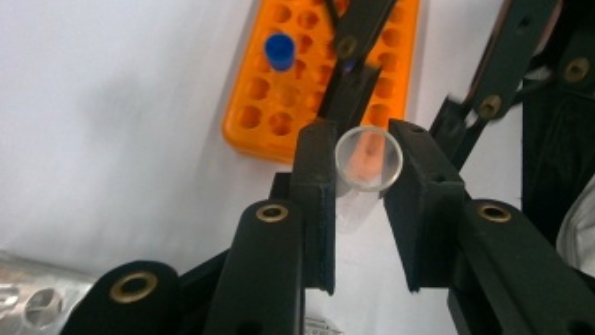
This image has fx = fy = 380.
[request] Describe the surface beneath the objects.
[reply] The objects are on a plain white surface.
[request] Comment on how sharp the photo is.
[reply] Somewhat soft and grainy
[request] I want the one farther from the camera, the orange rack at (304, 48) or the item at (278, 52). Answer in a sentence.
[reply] The orange rack, it's more distant.
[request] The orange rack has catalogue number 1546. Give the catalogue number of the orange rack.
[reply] 1546
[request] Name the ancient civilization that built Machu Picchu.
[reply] Machu Picchu was built by the Inca civilization.
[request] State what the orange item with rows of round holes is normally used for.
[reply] Holding small tubes upright
